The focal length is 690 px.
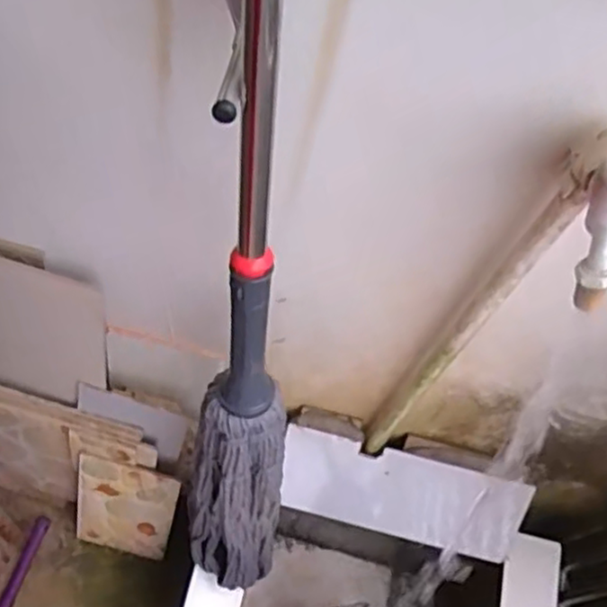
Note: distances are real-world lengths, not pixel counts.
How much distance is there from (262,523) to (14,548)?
467 millimetres

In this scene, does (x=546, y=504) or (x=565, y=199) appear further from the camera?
(x=546, y=504)

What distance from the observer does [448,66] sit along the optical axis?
20.76 inches

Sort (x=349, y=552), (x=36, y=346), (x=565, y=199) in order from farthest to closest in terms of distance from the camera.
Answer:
1. (x=349, y=552)
2. (x=36, y=346)
3. (x=565, y=199)

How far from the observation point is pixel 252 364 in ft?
2.006

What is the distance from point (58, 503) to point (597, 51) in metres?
0.914

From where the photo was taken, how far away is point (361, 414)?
3.073 ft

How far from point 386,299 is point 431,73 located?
9.47 inches

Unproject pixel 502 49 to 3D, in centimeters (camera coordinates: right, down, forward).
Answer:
(12.3, -16.2, 51.4)

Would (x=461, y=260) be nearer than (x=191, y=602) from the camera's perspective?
Yes

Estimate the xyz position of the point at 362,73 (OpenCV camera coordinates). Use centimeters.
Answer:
(3.7, -16.1, 54.2)

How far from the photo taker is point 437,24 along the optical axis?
0.506 m

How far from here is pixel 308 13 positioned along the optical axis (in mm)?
499

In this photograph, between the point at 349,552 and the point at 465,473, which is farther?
the point at 349,552

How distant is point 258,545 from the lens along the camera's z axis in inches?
32.65

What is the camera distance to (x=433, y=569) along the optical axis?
2.933ft

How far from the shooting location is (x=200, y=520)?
0.818 metres

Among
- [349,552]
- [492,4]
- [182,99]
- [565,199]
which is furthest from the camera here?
[349,552]

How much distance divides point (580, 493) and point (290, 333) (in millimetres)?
478

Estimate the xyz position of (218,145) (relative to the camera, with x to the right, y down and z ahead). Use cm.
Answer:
(-8.5, -14.7, 68.4)

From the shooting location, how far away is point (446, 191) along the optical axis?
0.608 metres

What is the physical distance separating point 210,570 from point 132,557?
0.233 m

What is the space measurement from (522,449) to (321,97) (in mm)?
353
